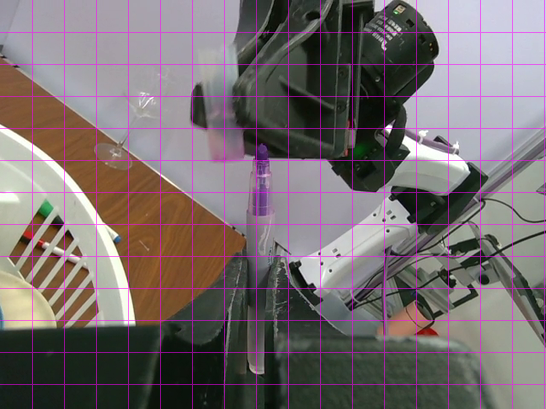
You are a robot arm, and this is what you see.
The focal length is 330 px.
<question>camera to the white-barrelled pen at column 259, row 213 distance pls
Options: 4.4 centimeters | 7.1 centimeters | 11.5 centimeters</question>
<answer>11.5 centimeters</answer>
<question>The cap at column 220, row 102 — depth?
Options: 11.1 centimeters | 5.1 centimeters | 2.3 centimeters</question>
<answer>11.1 centimeters</answer>
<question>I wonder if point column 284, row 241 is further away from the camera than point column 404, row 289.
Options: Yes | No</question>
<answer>No</answer>
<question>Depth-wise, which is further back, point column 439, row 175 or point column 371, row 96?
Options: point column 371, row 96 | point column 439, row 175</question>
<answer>point column 439, row 175</answer>
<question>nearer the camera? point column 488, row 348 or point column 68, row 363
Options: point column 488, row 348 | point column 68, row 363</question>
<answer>point column 68, row 363</answer>
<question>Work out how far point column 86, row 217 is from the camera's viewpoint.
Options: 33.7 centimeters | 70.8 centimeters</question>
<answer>33.7 centimeters</answer>
